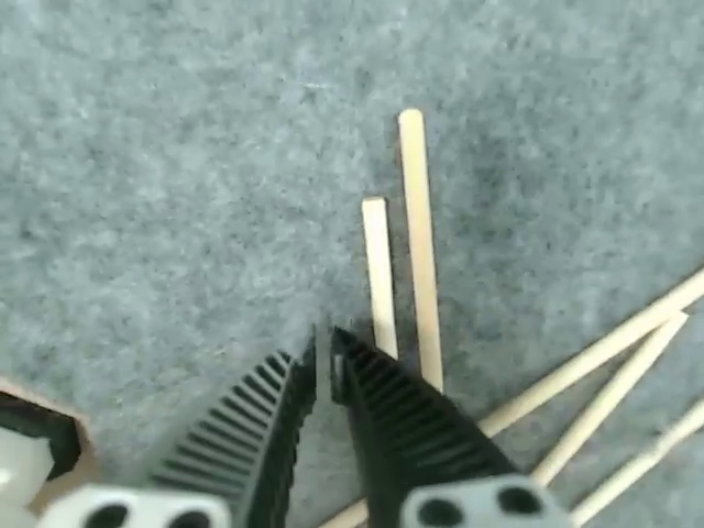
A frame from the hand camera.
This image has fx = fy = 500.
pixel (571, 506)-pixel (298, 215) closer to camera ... Pixel (298, 215).
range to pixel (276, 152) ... 113 millimetres.
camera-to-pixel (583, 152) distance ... 124 millimetres.
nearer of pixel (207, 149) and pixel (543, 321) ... Pixel (207, 149).
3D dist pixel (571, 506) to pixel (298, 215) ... 142 millimetres.
